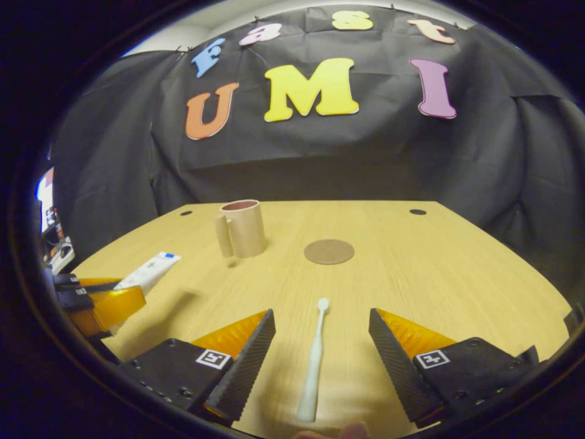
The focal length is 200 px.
Operator: Is pixel 281,182 nearer the camera than pixel 325,125, or is it the reverse?
Robot: pixel 325,125
Operator: Is pixel 446,188 nearer the camera than pixel 234,263, or is it the reverse?
Robot: pixel 234,263
Operator: Is pixel 226,225 nearer the camera than pixel 310,99, or is it the reverse?
Robot: pixel 226,225
Operator: Give the depth of pixel 212,130 relative to the camera. A rough figure will do.
Robot: 30 in
Operator: If I drew a straight line from pixel 325,125 to pixel 226,225, how long would it be? A rough figure will do.
Robot: 21 in
Operator: How far is pixel 310,99 away from pixel 281,182? A rough figure will do.
Robot: 15 in
Operator: Could you work out the distance between pixel 234,263 and pixel 212,130? A rough figure will do.
Robot: 30 in
